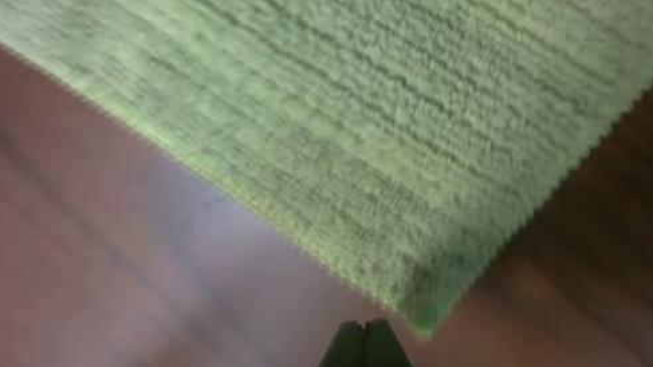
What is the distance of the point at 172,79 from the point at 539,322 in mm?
117

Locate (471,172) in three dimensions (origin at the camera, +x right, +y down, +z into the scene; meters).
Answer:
(0.034, -0.003, 0.101)

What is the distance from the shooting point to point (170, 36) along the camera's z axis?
0.382 feet

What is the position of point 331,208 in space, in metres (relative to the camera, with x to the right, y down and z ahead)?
(0.002, 0.007, 0.117)

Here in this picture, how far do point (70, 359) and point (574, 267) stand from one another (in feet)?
0.648

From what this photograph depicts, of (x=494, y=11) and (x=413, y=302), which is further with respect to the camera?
(x=413, y=302)

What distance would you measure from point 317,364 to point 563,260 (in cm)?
8.4

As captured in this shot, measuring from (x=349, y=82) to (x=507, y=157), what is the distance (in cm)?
4.1

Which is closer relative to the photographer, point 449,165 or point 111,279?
point 449,165

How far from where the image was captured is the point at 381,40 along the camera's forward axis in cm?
9.9

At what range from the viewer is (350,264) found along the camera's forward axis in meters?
0.122

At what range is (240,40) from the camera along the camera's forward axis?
11.0cm

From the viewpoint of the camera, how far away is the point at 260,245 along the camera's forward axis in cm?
13.1

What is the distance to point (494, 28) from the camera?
9.0 centimetres

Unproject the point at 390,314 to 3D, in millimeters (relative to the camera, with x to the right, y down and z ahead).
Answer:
(19, 37, 123)

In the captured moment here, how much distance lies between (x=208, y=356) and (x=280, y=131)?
9.3 centimetres

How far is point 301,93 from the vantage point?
0.109 m

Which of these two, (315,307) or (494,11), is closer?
(494,11)

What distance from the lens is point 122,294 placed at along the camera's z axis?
0.163 m

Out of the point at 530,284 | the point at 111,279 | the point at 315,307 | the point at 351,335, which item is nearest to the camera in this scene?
the point at 351,335

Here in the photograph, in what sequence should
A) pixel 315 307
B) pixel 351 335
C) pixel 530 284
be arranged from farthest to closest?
pixel 315 307 → pixel 530 284 → pixel 351 335

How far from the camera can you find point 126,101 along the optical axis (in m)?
0.129

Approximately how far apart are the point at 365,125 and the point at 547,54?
1.68 inches
